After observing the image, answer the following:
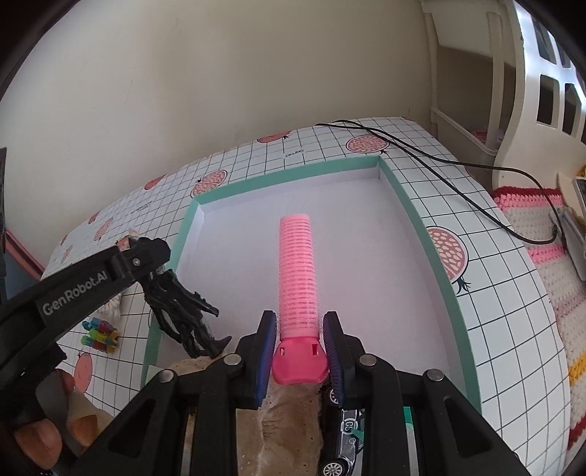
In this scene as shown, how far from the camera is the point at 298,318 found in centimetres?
11.8

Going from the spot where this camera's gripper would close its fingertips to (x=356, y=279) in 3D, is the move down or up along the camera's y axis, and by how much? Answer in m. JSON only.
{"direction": "up", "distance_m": 0.020}

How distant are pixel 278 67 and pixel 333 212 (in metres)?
0.349

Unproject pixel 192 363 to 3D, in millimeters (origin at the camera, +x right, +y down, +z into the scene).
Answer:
(-71, 71, 130)

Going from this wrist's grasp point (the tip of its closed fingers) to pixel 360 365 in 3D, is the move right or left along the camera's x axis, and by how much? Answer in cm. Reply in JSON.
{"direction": "right", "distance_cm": 2.2}

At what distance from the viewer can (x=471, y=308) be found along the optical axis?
0.447 feet

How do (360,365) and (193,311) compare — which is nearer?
(360,365)

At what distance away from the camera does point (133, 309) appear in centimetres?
21.6

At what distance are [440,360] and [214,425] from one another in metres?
0.146

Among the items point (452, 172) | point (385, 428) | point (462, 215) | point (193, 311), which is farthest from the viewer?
point (452, 172)

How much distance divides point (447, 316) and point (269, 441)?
14.0 centimetres

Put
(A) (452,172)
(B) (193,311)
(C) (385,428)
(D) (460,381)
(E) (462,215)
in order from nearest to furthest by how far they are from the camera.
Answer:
(C) (385,428)
(D) (460,381)
(B) (193,311)
(E) (462,215)
(A) (452,172)

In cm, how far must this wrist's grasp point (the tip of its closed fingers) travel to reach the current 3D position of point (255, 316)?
6.0

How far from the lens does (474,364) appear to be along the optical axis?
89mm

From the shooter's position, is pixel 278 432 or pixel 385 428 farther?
pixel 278 432

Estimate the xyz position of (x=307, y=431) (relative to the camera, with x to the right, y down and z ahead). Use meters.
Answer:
(0.006, 0.102, 0.104)

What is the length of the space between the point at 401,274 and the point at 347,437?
0.127m

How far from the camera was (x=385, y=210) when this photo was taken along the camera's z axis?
210mm

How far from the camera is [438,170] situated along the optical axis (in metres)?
0.236

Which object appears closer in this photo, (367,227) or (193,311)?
(193,311)

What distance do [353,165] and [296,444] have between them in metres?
0.262

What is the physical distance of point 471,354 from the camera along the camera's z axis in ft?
0.305

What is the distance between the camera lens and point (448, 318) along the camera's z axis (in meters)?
0.124

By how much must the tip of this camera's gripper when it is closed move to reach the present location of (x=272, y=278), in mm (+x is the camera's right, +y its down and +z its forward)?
(-22, -19, 65)

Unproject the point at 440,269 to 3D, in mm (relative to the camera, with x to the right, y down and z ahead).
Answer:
(100, 8, 135)

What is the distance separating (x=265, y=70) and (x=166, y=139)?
0.278 metres

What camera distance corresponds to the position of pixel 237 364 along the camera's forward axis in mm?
74
